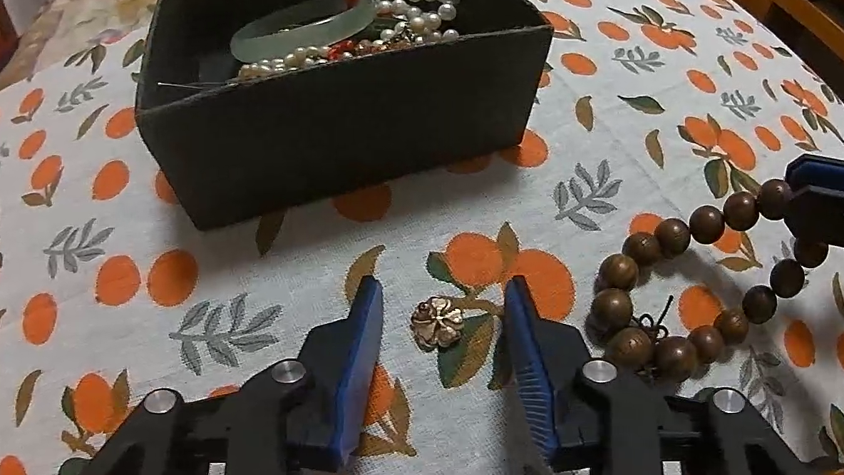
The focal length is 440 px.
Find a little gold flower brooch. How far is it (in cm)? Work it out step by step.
Pixel: (437, 320)
Edges: (410, 324), (462, 324)
Size in pixels = 462 - 410 = 52 px
Actual size ≈ 1.5 cm
Depth = focal length * actual size / size in pixels = 440 * 1.5 / 52 = 12.7 cm
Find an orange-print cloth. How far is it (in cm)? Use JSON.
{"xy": [275, 315], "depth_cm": 12.3}
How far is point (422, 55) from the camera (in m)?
0.119
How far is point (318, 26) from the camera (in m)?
0.166
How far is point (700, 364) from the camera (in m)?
0.118
